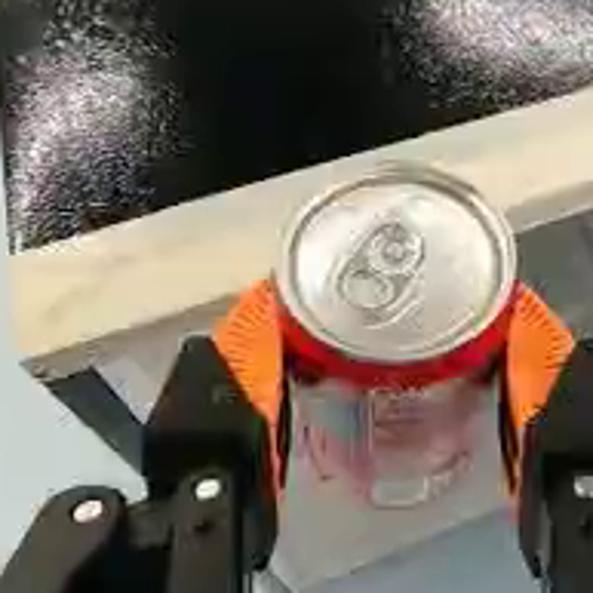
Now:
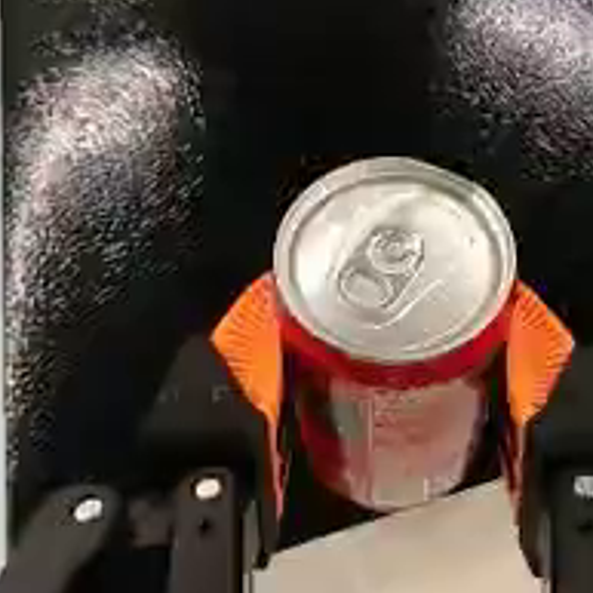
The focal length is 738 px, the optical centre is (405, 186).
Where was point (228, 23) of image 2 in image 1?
out of view
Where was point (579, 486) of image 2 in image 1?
on the gripper
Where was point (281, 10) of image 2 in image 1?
out of view
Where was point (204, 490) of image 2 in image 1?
on the gripper
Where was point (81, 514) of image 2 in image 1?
on the gripper
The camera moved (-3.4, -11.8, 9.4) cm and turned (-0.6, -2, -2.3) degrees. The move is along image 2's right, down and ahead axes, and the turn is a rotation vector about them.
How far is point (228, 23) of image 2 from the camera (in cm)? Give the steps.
Same point in image 1: out of view, so can't triangulate
Depth by eye ≈ 36.7 cm
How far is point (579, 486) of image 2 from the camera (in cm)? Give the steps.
Same point in image 1: it moves with the camera, so can't triangulate
Depth by eye ≈ 12.8 cm
